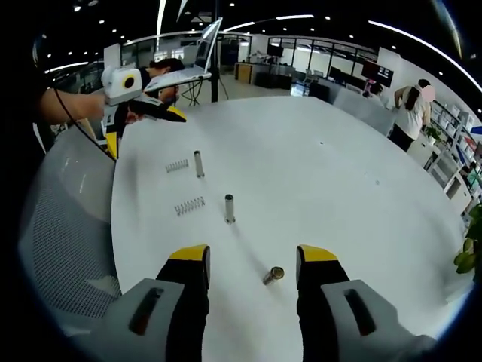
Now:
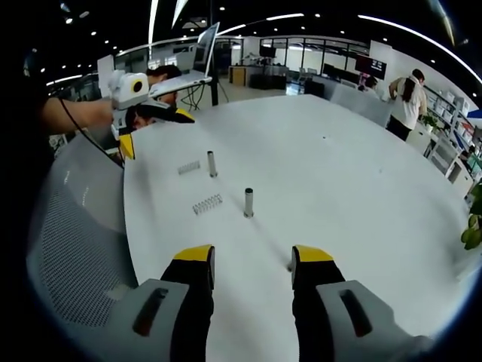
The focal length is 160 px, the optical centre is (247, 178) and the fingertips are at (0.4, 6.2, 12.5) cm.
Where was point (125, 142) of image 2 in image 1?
[110, 141]
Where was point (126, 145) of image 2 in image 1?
[111, 144]
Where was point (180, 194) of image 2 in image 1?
[165, 193]
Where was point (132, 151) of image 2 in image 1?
[116, 151]
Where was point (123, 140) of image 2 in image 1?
[108, 139]
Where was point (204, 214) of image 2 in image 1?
[186, 216]
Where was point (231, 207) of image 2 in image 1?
[213, 211]
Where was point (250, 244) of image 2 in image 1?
[228, 251]
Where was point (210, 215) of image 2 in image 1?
[192, 217]
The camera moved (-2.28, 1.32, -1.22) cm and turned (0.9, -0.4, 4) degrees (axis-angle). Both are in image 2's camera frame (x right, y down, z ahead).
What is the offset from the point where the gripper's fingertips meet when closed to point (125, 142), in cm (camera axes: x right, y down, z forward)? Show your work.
In image 1: (110, 141)
Lens distortion: too large to triangulate
Depth by eye ≈ 18.8 cm
Right of the camera ≈ -18.8 cm
Down from the camera ≈ -5.5 cm
From the fingertips = (right, down, depth) - fingertips = (-18.8, -5.5, 18.8) - (0.4, 6.2, 12.5) = (-19.2, -11.7, 6.3) cm
Would closing now pinch that exact spot? no
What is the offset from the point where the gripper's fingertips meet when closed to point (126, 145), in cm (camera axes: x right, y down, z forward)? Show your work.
In image 1: (111, 144)
Lens distortion: too large to triangulate
Depth by eye ≈ 18.7 cm
Right of the camera ≈ -18.5 cm
Down from the camera ≈ -5.0 cm
From the fingertips = (right, down, depth) - fingertips = (-18.5, -5.0, 18.7) - (0.4, 6.2, 12.5) = (-18.9, -11.2, 6.2) cm
Would closing now pinch that exact spot? no
